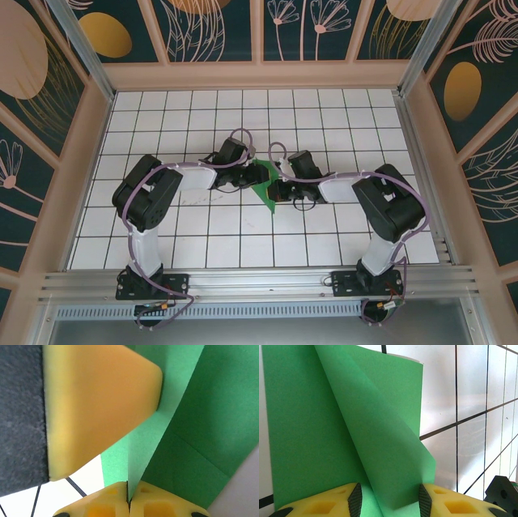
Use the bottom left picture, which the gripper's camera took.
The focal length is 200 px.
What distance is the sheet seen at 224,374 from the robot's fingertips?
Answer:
My estimate: 67 millimeters.
